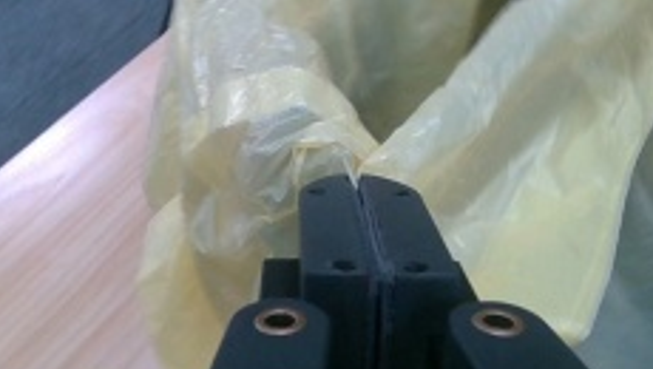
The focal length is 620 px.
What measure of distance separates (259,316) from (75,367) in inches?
14.76

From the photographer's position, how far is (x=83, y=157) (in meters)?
0.496

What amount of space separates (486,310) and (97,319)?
39.2cm

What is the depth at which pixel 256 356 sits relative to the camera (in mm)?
69

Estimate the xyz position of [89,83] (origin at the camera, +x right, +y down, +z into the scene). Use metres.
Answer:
(-0.523, -0.220, 1.370)

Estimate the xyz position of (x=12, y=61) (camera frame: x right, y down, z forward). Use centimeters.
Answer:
(-71.0, -27.8, 140.3)

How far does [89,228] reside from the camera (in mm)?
459

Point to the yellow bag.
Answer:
[509, 106]

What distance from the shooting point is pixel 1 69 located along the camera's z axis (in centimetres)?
138.7

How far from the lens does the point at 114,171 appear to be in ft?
1.606

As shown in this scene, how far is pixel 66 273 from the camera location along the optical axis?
0.437 metres

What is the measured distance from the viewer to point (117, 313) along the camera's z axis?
42.1 cm

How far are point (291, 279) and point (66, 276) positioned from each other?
1.265ft

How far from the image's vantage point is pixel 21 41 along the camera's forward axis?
4.720ft
